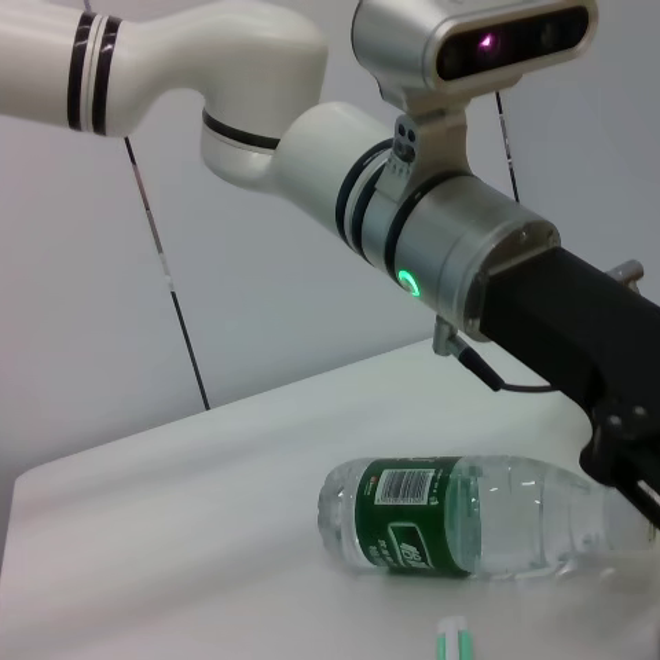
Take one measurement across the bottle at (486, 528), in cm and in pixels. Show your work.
True size ≈ 6.1 cm
Opposite edges: (486, 457), (486, 576)
Apparent size = 576 - 457 = 119 px
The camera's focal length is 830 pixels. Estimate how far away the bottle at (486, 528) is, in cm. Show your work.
Distance = focal length × true size / apparent size = 830 × 6.1 / 119 = 42.5 cm
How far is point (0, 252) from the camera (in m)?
0.80
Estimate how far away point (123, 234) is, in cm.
83.8
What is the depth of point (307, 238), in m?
0.90
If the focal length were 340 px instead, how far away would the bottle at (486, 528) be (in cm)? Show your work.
Distance = focal length × true size / apparent size = 340 × 6.1 / 119 = 17.4 cm
